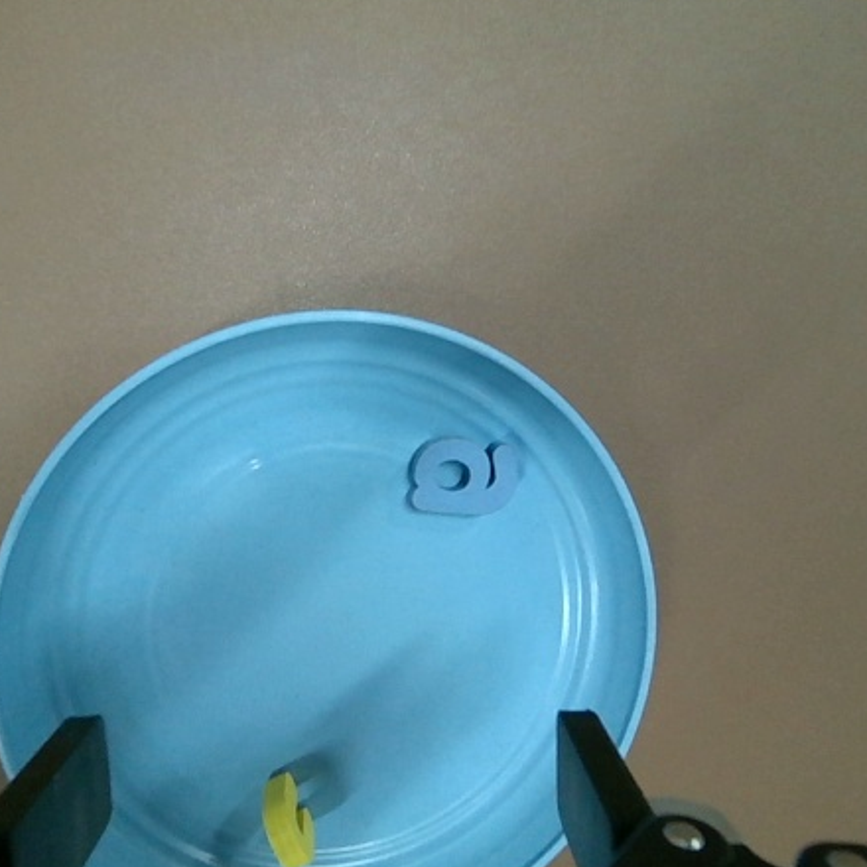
offset fingertips→the round sky blue plate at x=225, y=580, gripper frame, all three axes
A. 0.038 m to the right, 0.009 m up and 0.076 m forward
B. 0.038 m to the left, 0.009 m up and 0.076 m forward
B
